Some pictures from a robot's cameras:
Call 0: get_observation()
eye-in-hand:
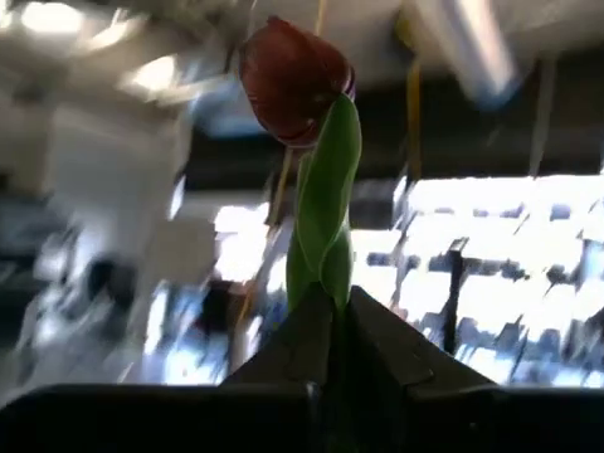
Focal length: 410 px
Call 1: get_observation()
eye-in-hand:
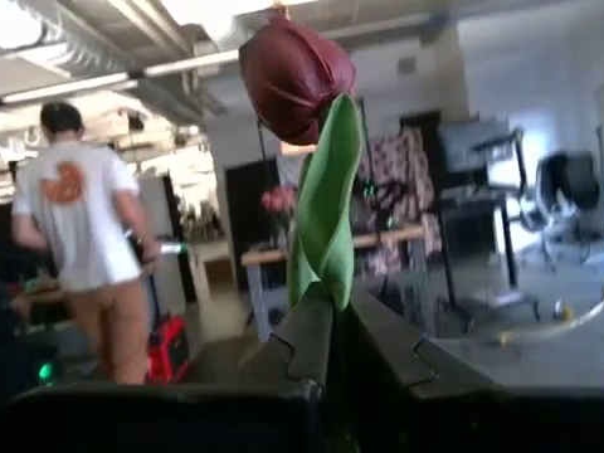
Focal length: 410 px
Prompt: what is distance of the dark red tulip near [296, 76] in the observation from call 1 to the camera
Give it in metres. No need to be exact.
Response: 0.1

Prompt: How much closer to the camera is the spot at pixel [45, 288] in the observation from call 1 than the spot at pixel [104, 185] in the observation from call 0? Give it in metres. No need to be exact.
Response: 0.8

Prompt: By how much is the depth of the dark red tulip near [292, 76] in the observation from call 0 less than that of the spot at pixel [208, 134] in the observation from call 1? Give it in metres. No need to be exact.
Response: 4.9

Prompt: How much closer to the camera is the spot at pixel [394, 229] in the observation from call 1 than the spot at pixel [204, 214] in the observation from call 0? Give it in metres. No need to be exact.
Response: 1.2

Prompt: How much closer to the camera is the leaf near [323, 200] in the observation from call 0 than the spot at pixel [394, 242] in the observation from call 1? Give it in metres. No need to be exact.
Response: 2.7

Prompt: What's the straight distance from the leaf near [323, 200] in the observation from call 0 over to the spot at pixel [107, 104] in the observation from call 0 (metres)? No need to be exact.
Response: 4.0

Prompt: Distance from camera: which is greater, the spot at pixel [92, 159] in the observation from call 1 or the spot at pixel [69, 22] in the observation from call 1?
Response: spot at pixel [69, 22] in the observation from call 1

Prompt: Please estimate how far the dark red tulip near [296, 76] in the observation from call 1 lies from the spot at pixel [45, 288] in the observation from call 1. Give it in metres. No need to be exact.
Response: 3.2

